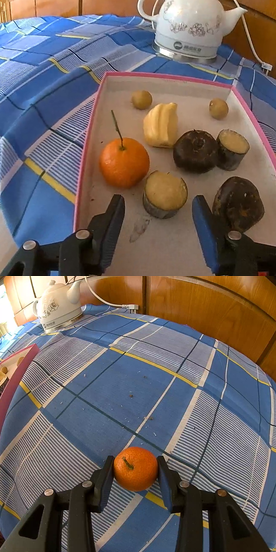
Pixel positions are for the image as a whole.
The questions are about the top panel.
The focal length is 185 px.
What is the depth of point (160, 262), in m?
0.121
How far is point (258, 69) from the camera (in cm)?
42.7
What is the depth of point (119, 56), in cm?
30.5
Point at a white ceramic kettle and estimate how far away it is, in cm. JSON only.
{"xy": [189, 23], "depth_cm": 28.3}
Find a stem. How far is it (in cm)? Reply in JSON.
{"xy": [122, 146], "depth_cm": 13.7}
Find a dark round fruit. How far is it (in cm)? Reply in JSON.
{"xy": [196, 152], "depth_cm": 16.2}
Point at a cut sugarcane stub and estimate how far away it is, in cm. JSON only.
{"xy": [165, 194], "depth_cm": 13.0}
